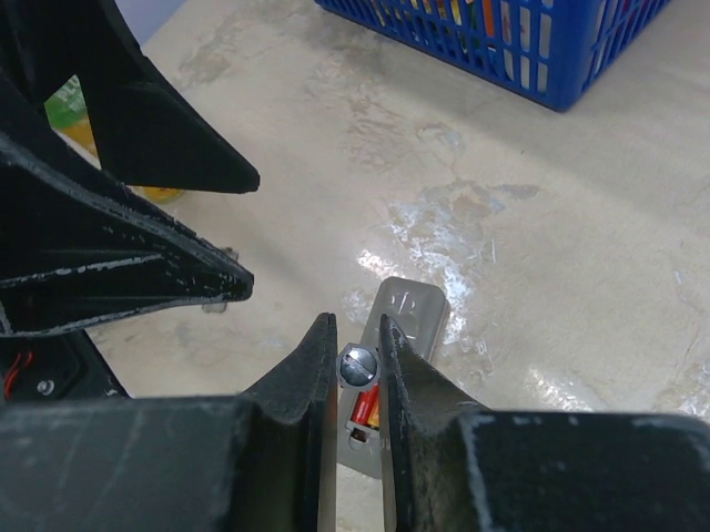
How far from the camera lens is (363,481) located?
285 mm

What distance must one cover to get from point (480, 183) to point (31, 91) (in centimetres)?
28.2

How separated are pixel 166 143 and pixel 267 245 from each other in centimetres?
18.3

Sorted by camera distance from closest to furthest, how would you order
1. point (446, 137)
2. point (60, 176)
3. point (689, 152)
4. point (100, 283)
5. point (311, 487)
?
point (311, 487), point (60, 176), point (100, 283), point (689, 152), point (446, 137)

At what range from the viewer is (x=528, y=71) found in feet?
1.066

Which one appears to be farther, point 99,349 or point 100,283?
point 99,349

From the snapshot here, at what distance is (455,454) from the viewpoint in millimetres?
41

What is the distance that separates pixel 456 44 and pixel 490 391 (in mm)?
277

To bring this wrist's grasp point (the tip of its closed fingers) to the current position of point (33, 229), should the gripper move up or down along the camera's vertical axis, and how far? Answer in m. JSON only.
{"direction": "up", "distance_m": 0.031}

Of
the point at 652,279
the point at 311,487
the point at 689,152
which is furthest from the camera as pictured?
the point at 689,152

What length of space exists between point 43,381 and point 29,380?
0.064 ft

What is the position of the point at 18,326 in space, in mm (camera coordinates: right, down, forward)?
(-111, 17, 139)

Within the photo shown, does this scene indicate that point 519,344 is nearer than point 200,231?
Yes

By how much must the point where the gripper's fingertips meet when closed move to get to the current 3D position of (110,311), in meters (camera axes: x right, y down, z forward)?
(-0.088, -0.004, 0.003)

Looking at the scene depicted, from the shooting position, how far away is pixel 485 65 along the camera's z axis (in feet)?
1.167

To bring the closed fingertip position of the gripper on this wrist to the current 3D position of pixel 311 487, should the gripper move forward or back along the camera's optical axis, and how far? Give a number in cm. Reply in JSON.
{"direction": "back", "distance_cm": 8.7}

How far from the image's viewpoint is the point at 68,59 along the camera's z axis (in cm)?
17.9

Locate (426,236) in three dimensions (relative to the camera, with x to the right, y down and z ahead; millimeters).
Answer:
(49, -28, 339)

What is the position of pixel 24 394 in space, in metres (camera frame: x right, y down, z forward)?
(-0.314, 0.112, 0.399)

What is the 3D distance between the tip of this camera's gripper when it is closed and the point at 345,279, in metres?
0.199

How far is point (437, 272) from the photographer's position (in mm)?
325

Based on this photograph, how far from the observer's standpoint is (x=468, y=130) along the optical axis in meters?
0.364

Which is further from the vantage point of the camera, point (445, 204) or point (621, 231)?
point (445, 204)

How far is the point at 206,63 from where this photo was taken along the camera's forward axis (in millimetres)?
529

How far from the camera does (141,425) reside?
3.3 cm

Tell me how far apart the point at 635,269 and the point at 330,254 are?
22.0cm

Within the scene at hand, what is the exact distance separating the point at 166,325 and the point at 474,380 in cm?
27.0
